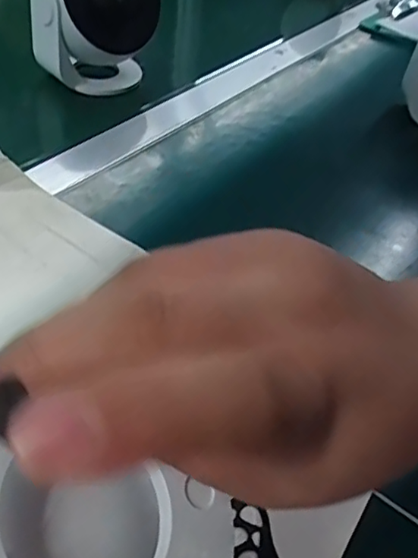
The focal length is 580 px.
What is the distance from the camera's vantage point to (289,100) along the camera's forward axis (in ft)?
2.01

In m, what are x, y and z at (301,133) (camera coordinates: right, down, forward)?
(0.091, -0.142, 0.575)

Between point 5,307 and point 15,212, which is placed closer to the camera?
point 5,307

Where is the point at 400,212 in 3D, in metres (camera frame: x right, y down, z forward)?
(0.165, -0.057, 0.504)

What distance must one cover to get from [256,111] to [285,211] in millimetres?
147

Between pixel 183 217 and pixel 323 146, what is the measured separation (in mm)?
191

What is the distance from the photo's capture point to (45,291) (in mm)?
366

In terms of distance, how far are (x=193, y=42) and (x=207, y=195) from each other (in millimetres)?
978

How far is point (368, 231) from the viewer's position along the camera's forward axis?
0.47 meters

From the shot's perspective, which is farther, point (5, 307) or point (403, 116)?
point (403, 116)

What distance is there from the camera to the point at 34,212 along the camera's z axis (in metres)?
0.41

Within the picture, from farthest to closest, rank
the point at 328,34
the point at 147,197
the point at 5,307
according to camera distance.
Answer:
1. the point at 328,34
2. the point at 147,197
3. the point at 5,307

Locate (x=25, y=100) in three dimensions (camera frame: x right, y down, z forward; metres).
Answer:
(-0.178, -0.172, 0.558)

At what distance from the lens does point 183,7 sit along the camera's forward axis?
131.9cm

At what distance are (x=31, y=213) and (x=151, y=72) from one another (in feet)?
3.64

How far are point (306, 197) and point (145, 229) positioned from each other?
15.3 centimetres

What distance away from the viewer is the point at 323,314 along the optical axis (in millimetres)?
130

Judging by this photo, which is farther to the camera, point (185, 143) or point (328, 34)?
point (328, 34)

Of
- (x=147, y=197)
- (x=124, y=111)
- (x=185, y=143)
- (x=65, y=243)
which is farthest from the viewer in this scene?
(x=124, y=111)

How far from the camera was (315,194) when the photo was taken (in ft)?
1.67

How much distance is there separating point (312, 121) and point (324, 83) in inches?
3.51

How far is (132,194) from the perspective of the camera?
0.46m

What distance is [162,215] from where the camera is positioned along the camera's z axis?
0.45 metres
